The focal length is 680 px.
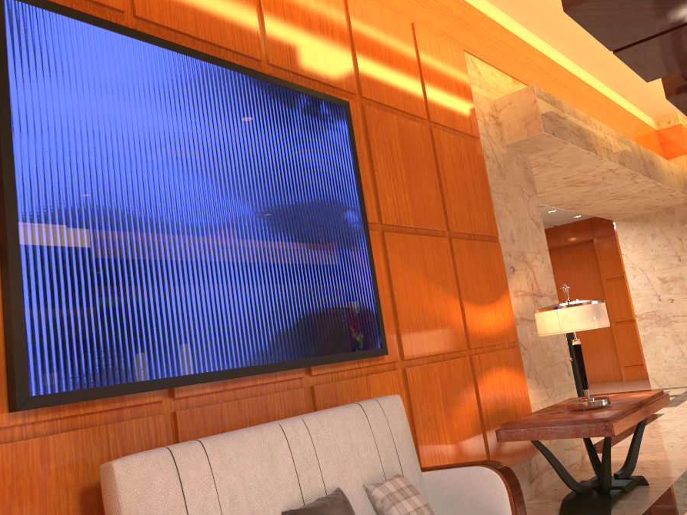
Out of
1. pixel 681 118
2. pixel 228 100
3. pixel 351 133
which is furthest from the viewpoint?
pixel 681 118

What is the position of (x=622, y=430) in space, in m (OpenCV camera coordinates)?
(1.59, 0.99, 3.89)

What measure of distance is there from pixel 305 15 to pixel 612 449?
469 cm

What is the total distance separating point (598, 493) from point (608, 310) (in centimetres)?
893

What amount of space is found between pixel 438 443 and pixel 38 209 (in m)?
2.61

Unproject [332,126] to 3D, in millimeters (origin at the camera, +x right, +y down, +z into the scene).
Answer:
(-59, -721, 3728)

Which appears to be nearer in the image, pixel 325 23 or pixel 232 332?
pixel 232 332

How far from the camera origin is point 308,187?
3.46 meters

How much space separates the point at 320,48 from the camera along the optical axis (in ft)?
12.7

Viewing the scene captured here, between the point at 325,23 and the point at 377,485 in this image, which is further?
the point at 325,23

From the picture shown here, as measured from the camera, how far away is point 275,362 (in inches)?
119

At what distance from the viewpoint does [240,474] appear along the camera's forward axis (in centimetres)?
245

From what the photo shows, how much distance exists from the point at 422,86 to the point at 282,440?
2.99 meters

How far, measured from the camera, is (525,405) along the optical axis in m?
4.97

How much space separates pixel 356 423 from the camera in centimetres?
302

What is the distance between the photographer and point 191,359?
2.67 m

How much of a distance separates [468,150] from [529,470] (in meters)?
2.38

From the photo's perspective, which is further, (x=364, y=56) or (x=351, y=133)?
(x=364, y=56)

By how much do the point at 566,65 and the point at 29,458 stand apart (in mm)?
7176

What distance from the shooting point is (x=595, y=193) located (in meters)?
8.55

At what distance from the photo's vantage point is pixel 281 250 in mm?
3198

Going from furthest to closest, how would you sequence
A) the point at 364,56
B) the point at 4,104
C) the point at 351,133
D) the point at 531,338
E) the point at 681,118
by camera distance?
the point at 681,118 → the point at 531,338 → the point at 364,56 → the point at 351,133 → the point at 4,104

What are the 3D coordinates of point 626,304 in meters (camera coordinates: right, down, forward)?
(5.13, 0.86, 12.30)
